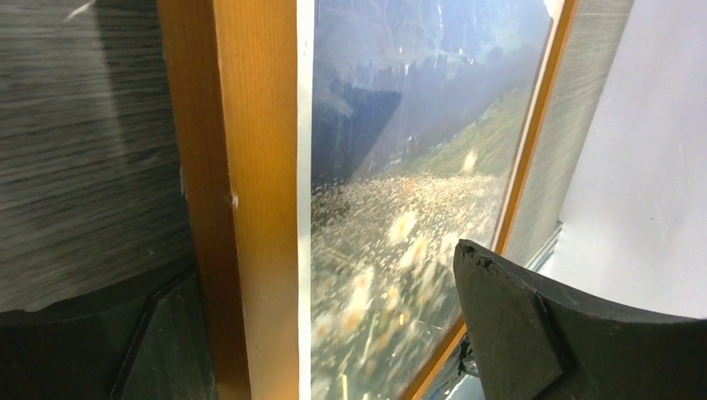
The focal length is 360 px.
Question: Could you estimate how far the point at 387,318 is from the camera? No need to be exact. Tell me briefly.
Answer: About 9 inches from the camera.

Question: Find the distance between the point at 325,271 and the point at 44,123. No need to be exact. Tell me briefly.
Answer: Close to 5 inches.

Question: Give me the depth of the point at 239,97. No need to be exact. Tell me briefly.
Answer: I'd say 3 inches.

